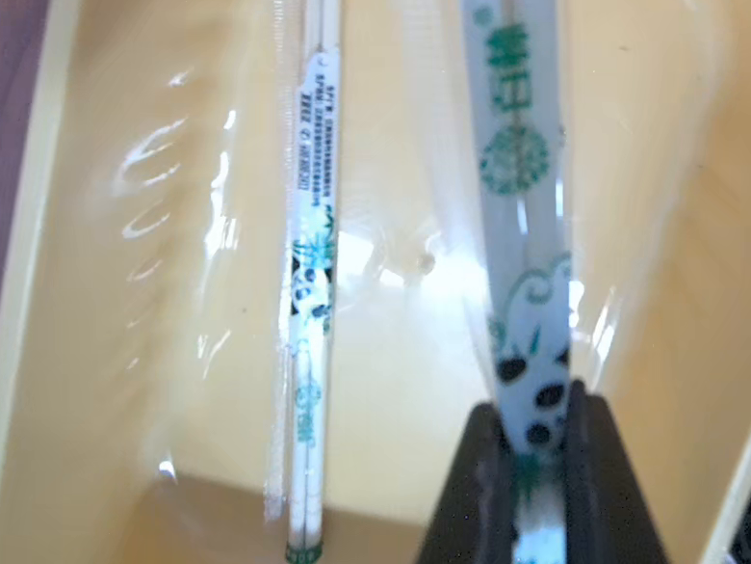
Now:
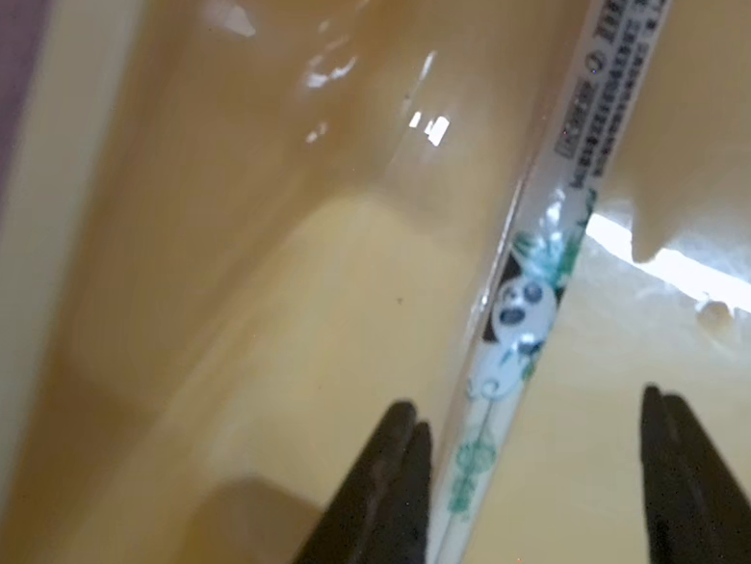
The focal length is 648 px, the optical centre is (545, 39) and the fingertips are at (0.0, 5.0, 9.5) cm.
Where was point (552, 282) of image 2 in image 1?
[321, 265]
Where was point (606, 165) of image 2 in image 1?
[330, 189]
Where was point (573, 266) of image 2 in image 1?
[332, 254]
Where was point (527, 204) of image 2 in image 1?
[293, 224]
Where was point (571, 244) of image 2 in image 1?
[325, 240]
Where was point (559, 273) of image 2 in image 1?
[324, 259]
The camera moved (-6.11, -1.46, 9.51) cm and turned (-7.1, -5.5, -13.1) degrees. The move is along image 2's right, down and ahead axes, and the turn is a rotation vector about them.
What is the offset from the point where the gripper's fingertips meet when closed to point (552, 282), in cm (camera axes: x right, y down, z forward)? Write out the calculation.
Match in image 1: (321, 265)
Lens distortion: small
Corrected for the turn = (321, 265) rotated by (7.1, 5.5, 13.1) degrees = (360, 128)
Disparity in x = 360 - 552 = -192 px
Pixels from centre = 360 - 545 = -185 px
Depth = (focal length * move right - pixels from centre * move ahead) / disparity = (648 * (-6.11) - (-185) * 9.51) / (-192) = (-3959.28 - (-1759.35)) / (-192) = -2199.93 / (-192) = 11.5 cm
Right of the camera ≈ 0.1 cm
Down from the camera ≈ 4.0 cm
Offset = (right, down, depth) - fingertips = (0.1, 4.0, 11.5) - (0.0, 5.0, 9.5) = (0.1, -1.0, 2.0) cm
Is that point where the fingertips would close? no
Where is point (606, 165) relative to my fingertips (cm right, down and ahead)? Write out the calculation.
Match in image 1: (330, 189)
Lens distortion: small
Corrected for the turn = (330, 189) rotated by (7.1, 5.5, 13.1) degrees = (382, 61)
Disparity in x = 382 - 606 = -224 px
Pixels from centre = 382 - 545 = -163 px
Depth = (focal length * move right - pixels from centre * move ahead) / disparity = (648 * (-6.11) - (-163) * 9.51) / (-224) = (-3959.28 - (-1550.13)) / (-224) = -2409.15 / (-224) = 10.8 cm
Right of the camera = (x - centre x) * depth / focal length = (606 - 545) * 10.8 / 648 = 1.0 cm
Down from the camera = (y - centre y) * depth / focal length = (165 - 39) * 10.8 / 648 = 2.1 cm
Offset = (right, down, depth) - fingertips = (1.0, 2.1, 10.8) - (0.0, 5.0, 9.5) = (1.0, -2.9, 1.3) cm
Is that point where the fingertips would close? no
